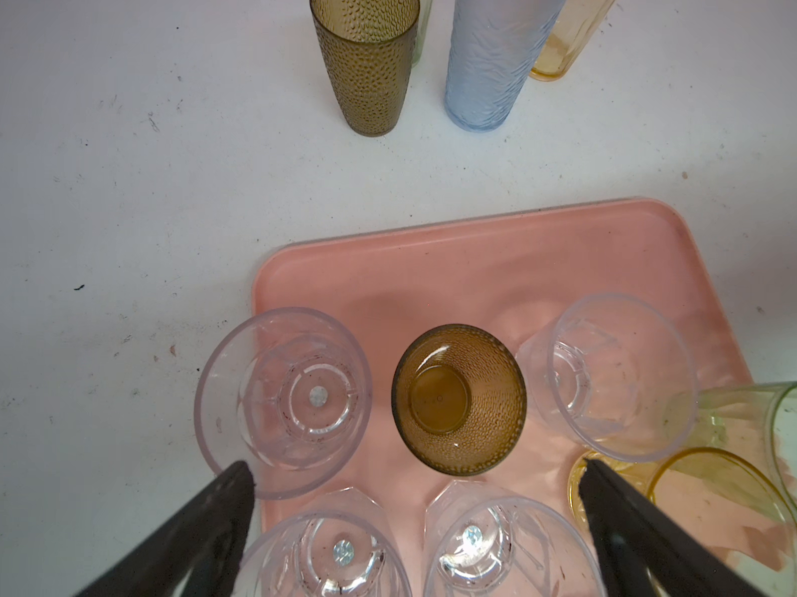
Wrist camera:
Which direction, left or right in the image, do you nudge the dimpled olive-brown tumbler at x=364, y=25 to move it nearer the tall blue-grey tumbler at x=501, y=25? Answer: right
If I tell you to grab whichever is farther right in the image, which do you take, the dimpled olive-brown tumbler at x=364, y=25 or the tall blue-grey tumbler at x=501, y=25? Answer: the tall blue-grey tumbler
